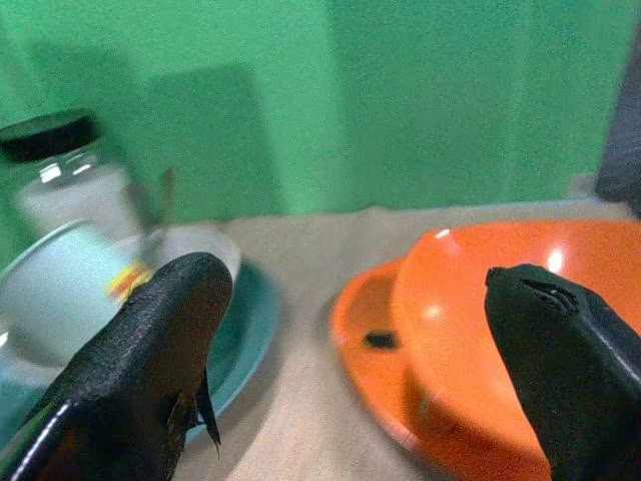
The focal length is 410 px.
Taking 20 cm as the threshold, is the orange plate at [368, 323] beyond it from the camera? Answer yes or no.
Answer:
Yes.
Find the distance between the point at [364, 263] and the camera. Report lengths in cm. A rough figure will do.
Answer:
The point at [364, 263] sits about 38 cm away.
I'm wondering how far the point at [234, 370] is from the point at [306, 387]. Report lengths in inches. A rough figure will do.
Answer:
Straight line: 2 in.
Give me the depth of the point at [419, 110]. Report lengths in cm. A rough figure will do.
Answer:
The depth is 39 cm.
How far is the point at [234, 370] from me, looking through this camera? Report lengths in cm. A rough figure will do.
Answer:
26 cm from the camera.
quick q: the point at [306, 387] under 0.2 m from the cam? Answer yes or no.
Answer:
No.
